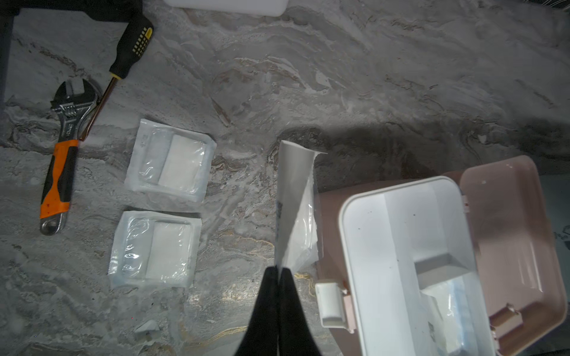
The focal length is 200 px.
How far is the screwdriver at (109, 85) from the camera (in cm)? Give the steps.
True size: about 19.4 cm
Edges: (81, 141), (146, 17)
Size in pixels = sqrt((146 - 81)^2 + (141 - 17)^2) = 140 px
Distance = focal length * true size / size in pixels = 200 * 19.4 / 140 = 27.7 cm
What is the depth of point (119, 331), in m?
0.275
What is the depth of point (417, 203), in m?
0.251
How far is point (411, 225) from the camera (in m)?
0.248
